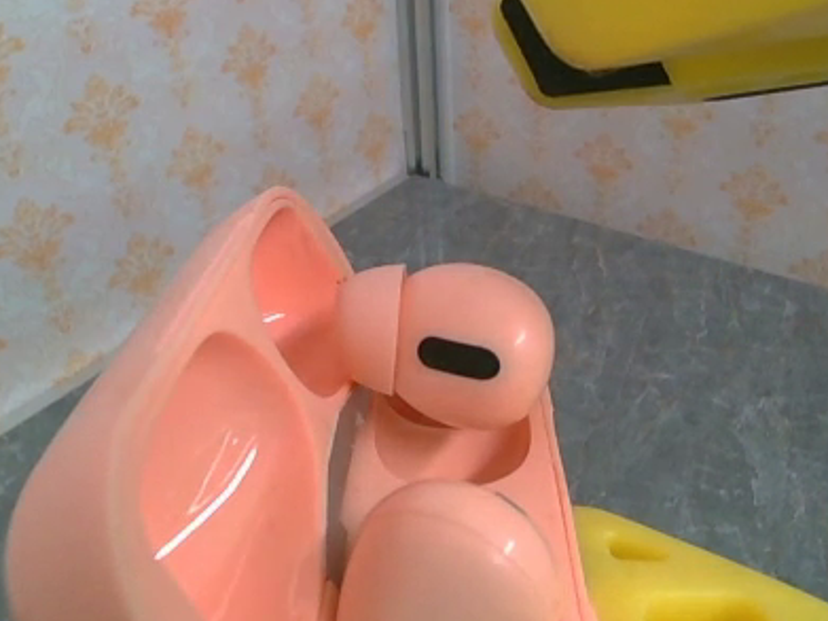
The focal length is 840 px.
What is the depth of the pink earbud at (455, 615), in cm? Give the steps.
Actual size ≈ 1.6 cm
Edges: (337, 615), (560, 615)
Apparent size = 560 - 337 = 223 px
Distance = focal length * actual size / apparent size = 840 * 1.6 / 223 = 6.0 cm
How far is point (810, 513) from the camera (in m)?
0.46
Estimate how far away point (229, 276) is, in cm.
7.1
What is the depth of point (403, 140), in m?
0.88
